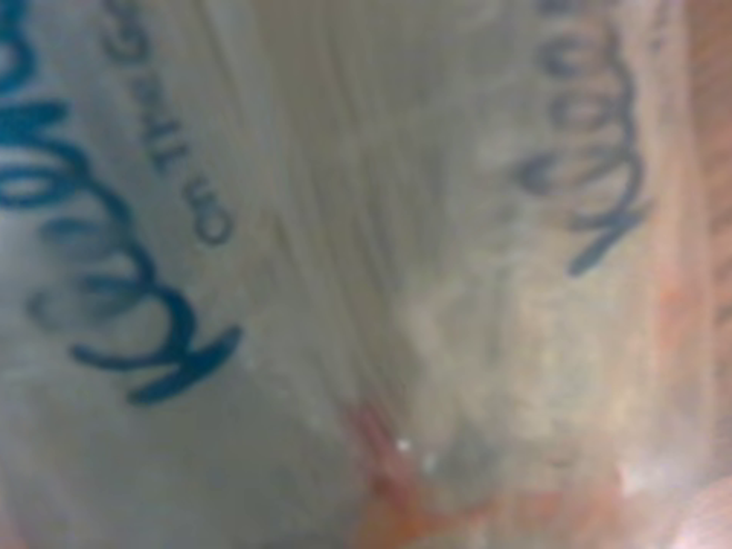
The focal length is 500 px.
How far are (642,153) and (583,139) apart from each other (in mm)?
12

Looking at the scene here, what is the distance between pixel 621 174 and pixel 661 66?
2.0 cm

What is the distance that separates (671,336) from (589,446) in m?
0.033

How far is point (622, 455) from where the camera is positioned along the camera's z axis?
12.2 cm

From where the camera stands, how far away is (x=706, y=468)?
123 millimetres

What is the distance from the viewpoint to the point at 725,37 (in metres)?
0.089

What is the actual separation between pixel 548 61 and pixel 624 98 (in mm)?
16

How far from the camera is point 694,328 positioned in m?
0.109

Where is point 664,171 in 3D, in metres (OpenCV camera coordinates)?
(0.059, -0.020, 0.097)

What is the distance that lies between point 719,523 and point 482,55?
0.133 metres

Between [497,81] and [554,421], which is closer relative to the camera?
[497,81]

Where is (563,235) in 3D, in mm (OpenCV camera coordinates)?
(41, -8, 104)

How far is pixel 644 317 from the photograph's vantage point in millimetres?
109

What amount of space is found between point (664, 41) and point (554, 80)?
2.0 centimetres

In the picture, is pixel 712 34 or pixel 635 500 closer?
pixel 712 34

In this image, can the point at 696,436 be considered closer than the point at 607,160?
No

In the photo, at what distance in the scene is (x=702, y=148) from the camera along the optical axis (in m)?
0.096

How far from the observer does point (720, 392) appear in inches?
4.52

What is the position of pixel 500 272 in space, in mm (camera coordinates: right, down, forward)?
(29, -1, 106)

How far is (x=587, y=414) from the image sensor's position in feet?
0.384

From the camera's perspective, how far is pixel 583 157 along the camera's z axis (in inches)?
3.84
